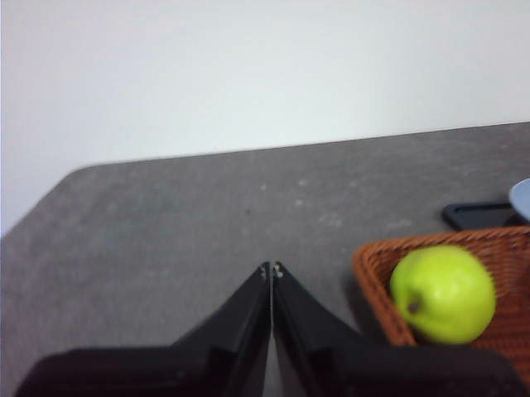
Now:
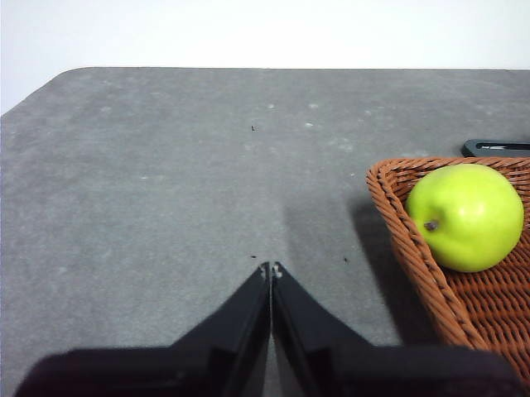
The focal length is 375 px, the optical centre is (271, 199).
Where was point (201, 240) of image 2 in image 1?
hidden
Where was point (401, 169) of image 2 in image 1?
[382, 252]
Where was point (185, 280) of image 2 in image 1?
hidden
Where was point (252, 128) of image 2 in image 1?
[248, 212]
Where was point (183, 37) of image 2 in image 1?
[179, 130]
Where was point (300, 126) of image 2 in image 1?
[291, 205]
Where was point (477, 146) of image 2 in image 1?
[455, 211]
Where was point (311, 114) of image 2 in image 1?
[301, 191]
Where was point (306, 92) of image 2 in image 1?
[295, 169]
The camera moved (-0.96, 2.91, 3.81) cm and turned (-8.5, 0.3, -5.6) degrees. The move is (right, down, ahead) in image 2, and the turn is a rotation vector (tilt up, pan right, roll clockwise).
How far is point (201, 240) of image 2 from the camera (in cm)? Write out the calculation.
In image 1: hidden, so can't triangulate
Estimated depth ≈ 31.6 cm
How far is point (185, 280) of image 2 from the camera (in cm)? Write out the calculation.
In image 1: hidden, so can't triangulate
Estimated depth ≈ 27.8 cm
